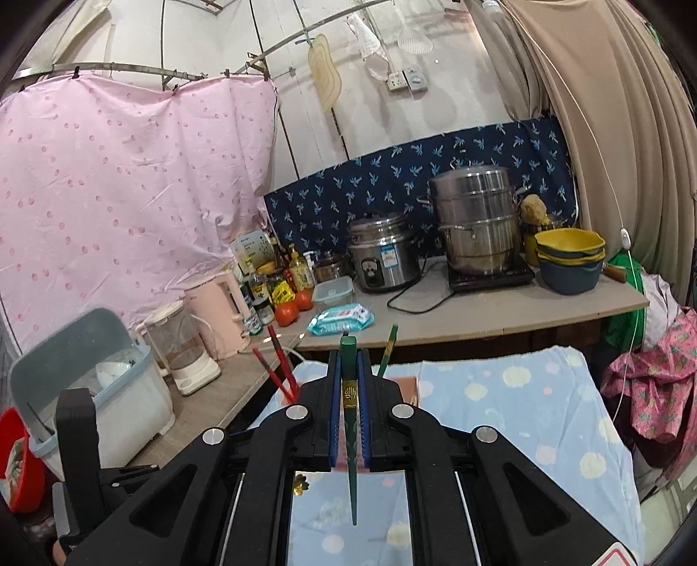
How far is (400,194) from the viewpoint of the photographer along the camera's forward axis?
3.574ft

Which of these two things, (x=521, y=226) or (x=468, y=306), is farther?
(x=521, y=226)

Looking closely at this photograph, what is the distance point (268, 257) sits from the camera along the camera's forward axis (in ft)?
4.274

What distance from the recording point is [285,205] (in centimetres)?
129.0

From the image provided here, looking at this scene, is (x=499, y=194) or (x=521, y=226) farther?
(x=521, y=226)

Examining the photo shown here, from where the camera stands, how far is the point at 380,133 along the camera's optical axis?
3.608 feet

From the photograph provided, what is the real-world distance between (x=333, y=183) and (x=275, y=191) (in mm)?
322

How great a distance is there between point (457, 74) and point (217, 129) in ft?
3.690

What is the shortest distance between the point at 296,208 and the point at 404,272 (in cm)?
65.8

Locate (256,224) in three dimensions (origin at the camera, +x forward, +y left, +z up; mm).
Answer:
(1292, 480, 345)

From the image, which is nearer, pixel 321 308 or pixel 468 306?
pixel 468 306

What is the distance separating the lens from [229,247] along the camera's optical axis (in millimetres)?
1152

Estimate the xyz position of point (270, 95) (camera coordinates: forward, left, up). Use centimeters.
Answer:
(108.6, 41.7, 102.6)

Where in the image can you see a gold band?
[350, 395]

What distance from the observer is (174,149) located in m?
0.796

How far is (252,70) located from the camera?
0.976 metres

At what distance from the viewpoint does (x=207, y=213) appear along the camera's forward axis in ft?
3.258

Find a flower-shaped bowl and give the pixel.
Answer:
(300, 485)

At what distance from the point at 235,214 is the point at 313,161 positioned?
0.473 m
